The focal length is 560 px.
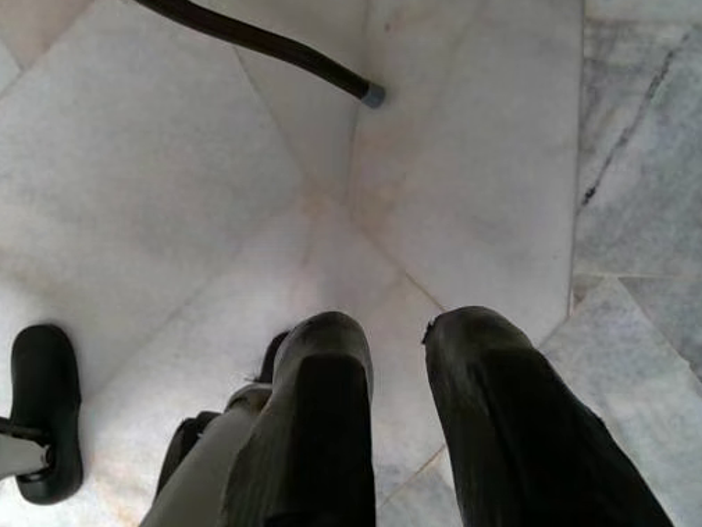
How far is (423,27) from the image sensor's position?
63.5 cm

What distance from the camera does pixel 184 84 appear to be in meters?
0.619

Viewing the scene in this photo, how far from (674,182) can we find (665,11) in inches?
7.45

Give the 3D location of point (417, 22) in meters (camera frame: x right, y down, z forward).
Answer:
(0.073, -0.266, 0.634)

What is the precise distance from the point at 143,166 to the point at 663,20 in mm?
600

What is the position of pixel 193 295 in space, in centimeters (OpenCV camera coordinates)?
(-17.6, 3.6, 62.0)

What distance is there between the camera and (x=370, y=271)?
2.069 feet

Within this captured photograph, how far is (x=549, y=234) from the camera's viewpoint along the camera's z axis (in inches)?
25.22

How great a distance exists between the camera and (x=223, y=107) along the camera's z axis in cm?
62.1

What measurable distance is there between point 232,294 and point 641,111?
1.637ft

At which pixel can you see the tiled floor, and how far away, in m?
[149, 198], 0.618 m

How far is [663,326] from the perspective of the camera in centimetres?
64.7

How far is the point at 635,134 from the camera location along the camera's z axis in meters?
0.648

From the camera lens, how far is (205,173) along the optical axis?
62.1cm

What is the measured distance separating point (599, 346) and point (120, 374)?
1.769 ft
